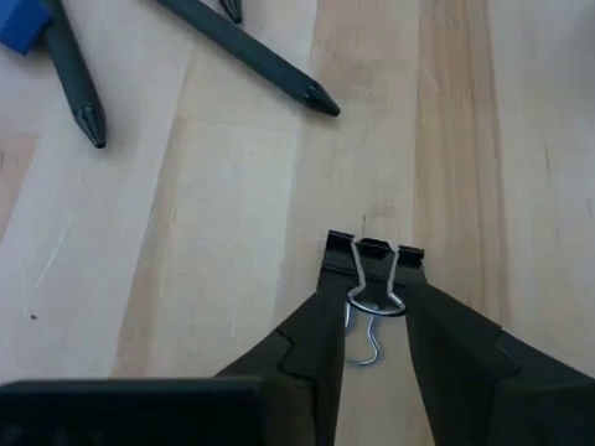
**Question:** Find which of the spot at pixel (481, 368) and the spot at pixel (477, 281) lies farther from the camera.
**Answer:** the spot at pixel (477, 281)

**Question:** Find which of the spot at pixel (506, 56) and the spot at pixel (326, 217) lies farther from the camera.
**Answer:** the spot at pixel (506, 56)

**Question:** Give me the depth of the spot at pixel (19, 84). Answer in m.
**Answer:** 0.158 m

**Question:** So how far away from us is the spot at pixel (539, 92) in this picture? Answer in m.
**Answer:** 0.167 m

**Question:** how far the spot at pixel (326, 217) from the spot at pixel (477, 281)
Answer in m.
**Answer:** 0.061 m

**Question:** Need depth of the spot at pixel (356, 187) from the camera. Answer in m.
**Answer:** 0.151 m

